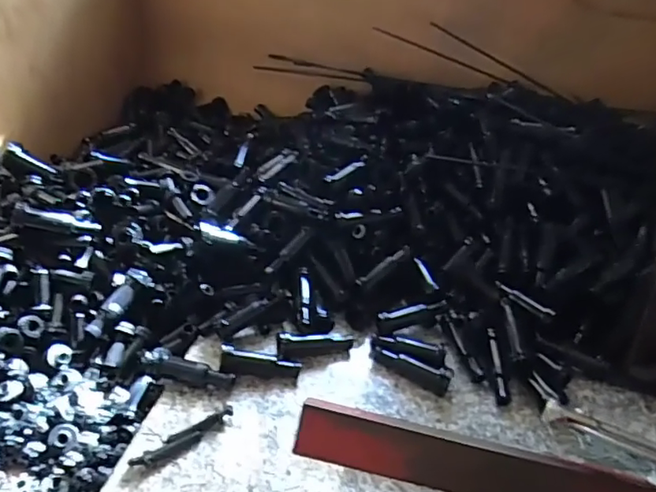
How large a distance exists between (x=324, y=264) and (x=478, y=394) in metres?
0.181

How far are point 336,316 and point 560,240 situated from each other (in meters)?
0.227

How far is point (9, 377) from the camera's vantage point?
1.399 ft

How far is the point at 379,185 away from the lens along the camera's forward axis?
535 millimetres

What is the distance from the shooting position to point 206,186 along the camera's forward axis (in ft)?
1.862

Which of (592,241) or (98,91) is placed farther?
(98,91)

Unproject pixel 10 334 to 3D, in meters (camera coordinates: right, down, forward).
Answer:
(-0.251, 0.070, 0.436)

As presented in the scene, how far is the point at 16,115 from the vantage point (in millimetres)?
559

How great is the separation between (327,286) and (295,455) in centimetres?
16.9

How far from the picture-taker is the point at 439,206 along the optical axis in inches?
22.71

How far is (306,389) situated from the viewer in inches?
17.74

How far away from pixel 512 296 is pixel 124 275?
35.2 centimetres

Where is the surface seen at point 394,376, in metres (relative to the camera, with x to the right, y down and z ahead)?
(0.057, 0.111, 0.473)

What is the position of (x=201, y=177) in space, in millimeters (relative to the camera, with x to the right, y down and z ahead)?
(-129, -69, 563)

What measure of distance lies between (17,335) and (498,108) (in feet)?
1.734

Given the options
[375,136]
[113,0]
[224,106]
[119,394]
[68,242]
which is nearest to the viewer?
[119,394]

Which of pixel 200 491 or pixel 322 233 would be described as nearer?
pixel 200 491

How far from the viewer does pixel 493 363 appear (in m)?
0.481

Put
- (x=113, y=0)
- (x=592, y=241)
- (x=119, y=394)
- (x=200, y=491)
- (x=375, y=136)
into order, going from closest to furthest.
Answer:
(x=200, y=491)
(x=119, y=394)
(x=592, y=241)
(x=375, y=136)
(x=113, y=0)

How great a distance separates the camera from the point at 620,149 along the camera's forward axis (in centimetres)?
54.1

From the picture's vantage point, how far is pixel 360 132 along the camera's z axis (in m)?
0.593

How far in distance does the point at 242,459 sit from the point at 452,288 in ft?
0.826

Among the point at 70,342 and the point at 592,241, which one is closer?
the point at 70,342
